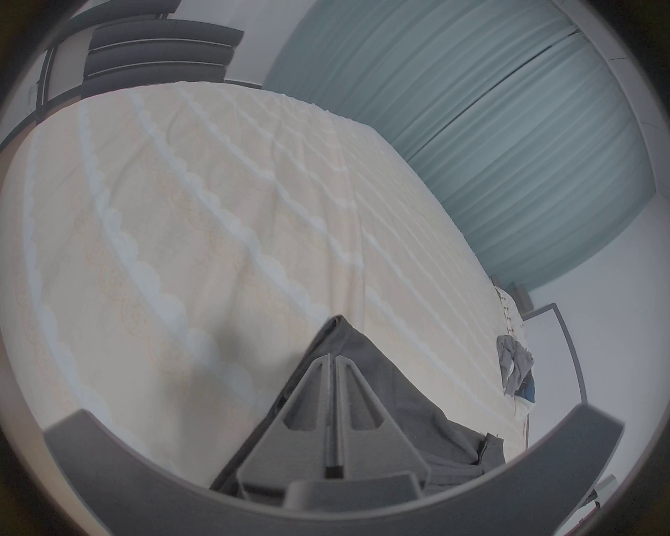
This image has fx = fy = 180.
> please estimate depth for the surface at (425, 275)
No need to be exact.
Roughly 32 centimetres from the viewpoint.
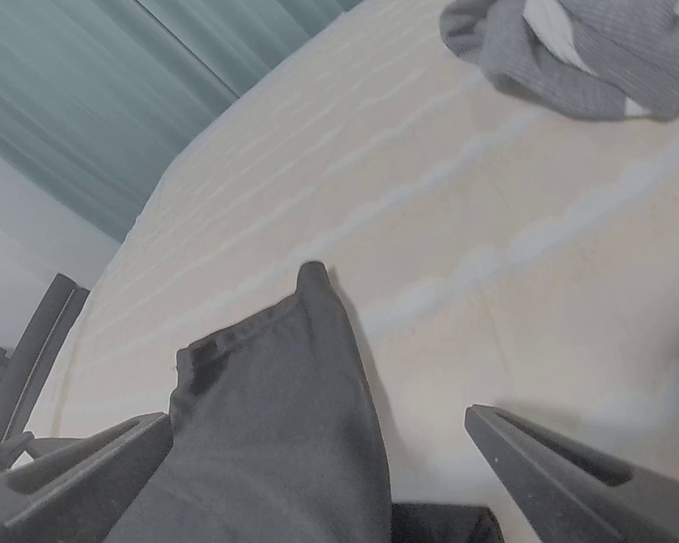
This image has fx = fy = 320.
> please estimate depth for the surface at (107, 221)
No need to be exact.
Roughly 203 centimetres from the viewpoint.
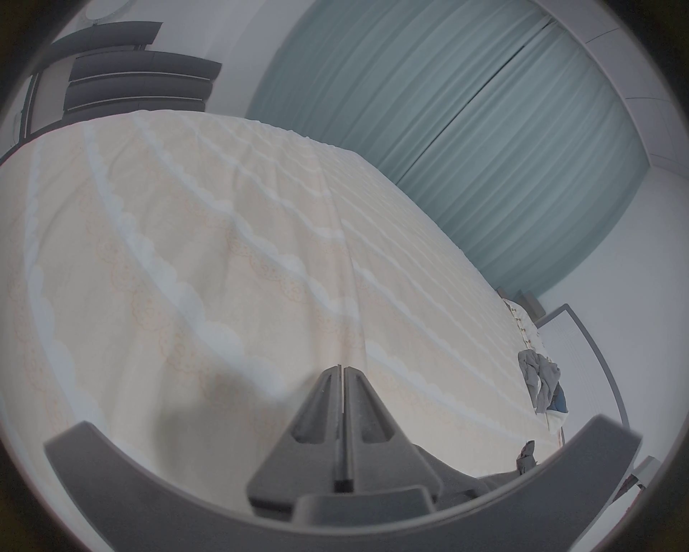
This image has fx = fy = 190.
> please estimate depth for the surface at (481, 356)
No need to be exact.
Roughly 28 centimetres from the viewpoint.
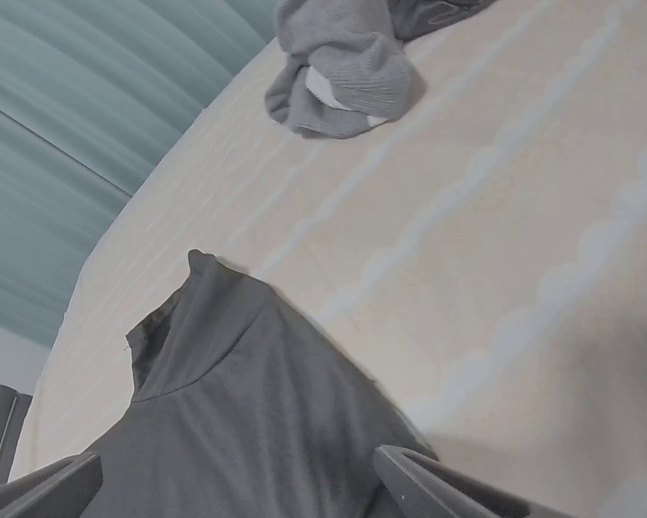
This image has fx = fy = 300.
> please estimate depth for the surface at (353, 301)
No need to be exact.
Roughly 17 centimetres from the viewpoint.
